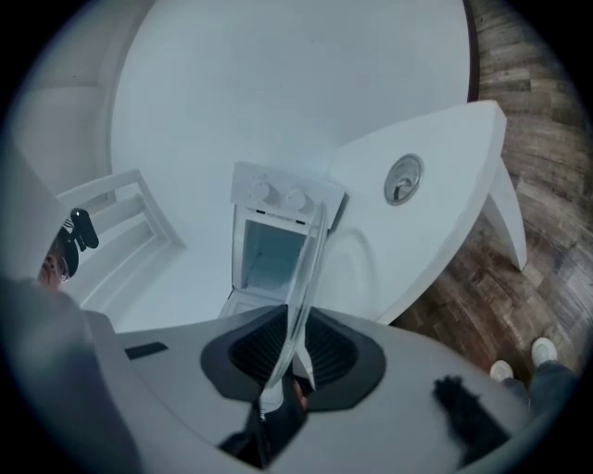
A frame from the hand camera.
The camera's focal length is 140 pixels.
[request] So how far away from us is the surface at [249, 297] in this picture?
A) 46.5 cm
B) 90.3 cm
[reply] A)
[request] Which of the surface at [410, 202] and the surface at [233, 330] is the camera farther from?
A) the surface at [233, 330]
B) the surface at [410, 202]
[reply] B)
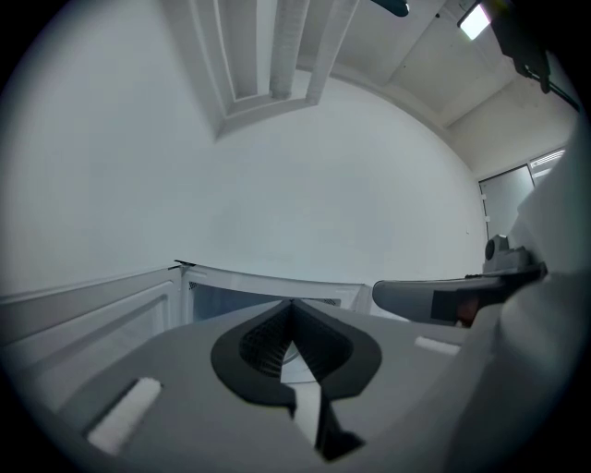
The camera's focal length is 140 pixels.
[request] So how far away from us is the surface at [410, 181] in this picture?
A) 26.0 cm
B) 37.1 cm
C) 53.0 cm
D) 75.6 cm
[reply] D)
